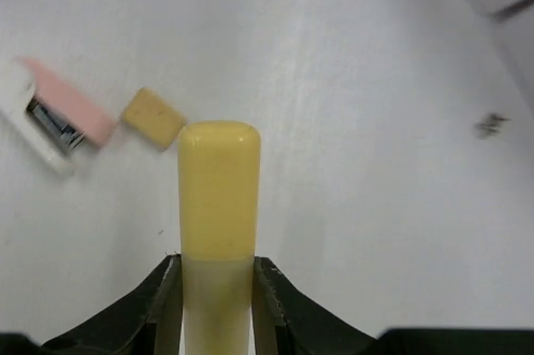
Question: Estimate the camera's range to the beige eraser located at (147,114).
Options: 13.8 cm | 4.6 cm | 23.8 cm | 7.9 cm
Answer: 23.8 cm

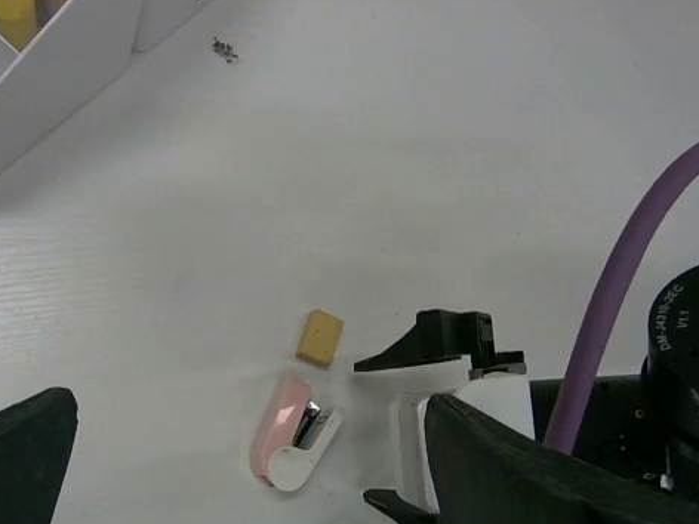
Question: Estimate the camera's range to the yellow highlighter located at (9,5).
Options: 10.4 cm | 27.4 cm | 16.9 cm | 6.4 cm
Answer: 27.4 cm

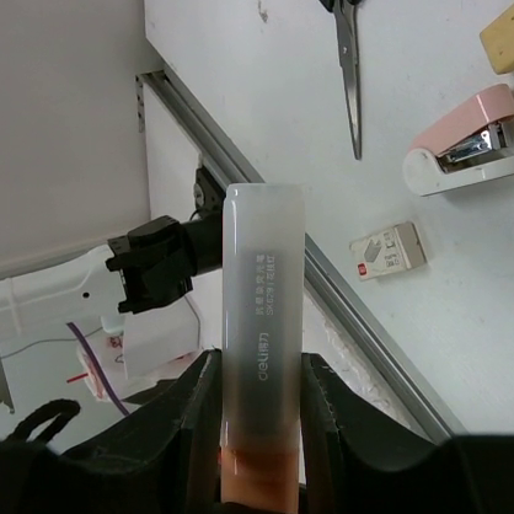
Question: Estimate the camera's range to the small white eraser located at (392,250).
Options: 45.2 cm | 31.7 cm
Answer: 31.7 cm

